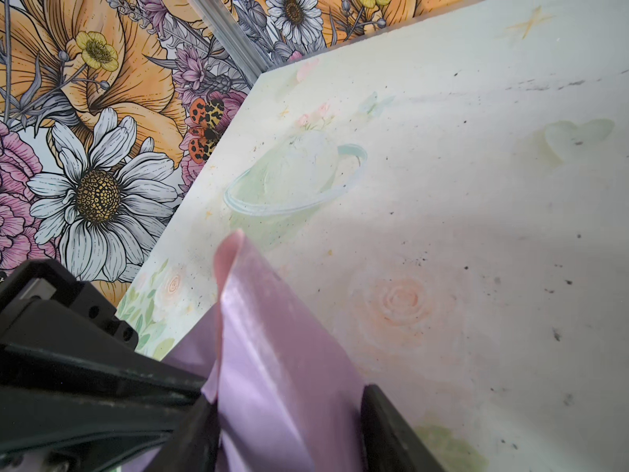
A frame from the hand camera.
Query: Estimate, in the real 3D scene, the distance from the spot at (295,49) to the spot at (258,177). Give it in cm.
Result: About 33.0 cm apart.
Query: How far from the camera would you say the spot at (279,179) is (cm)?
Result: Around 39.3 cm.
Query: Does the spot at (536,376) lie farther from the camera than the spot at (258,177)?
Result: no
